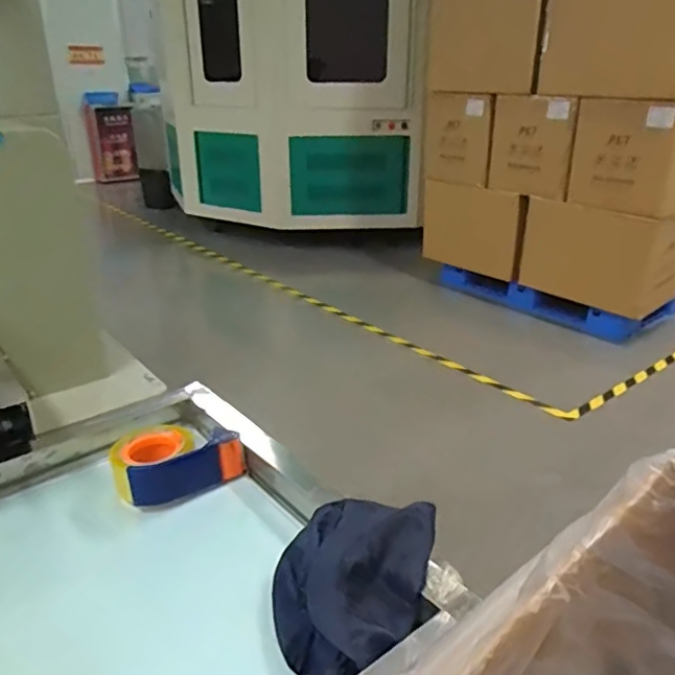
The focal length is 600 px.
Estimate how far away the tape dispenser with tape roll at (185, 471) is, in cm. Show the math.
Endpoints: (112, 477), (243, 446)
Real span ≈ 17.9 cm
Apparent span = √((243 − 112)² + (477 − 446)²) = 135 px
Distance = focal length × real span / apparent span = 600 × 17.9 / 135 = 79.6 cm
